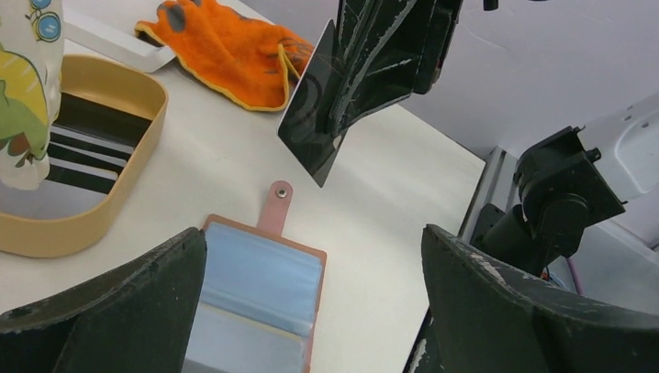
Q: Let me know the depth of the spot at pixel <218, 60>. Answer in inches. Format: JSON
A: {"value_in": 18.3}
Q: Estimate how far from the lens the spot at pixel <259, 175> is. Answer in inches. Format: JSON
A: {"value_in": 15.1}
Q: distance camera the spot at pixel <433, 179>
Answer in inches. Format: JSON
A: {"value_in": 20.4}
